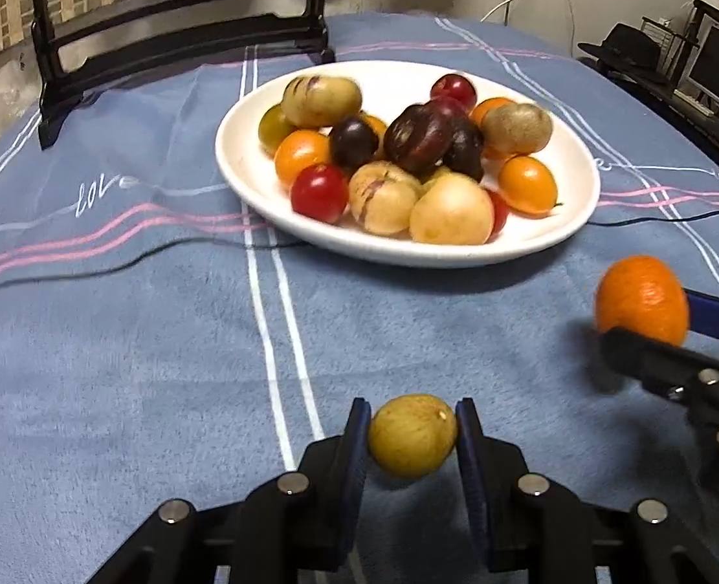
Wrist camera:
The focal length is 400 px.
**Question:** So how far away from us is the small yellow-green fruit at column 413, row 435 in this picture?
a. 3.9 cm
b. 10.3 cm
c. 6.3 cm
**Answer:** b.

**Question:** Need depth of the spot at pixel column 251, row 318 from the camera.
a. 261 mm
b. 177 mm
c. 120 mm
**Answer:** b.

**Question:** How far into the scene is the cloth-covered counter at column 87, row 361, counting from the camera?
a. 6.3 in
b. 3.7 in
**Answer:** a.

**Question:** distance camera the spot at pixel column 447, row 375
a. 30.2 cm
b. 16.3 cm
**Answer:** b.

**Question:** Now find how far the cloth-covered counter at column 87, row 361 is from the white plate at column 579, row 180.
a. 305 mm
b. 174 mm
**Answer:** a.

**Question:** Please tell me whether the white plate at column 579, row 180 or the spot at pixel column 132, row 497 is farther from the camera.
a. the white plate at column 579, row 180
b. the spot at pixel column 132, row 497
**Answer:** a.

